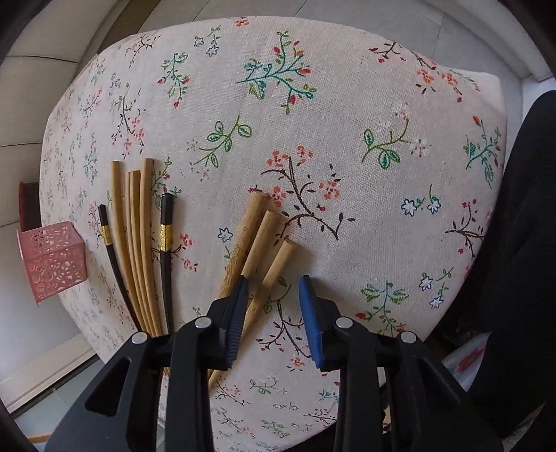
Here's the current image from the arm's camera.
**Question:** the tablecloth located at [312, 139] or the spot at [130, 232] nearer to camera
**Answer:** tablecloth located at [312, 139]

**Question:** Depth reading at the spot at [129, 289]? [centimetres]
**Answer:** 17.1

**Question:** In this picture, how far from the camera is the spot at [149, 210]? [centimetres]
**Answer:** 14.4

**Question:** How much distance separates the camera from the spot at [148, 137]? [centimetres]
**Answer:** 13.3

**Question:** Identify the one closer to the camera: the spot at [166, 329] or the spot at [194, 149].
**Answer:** spot at [194, 149]

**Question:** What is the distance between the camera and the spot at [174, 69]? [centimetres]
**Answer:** 11.4

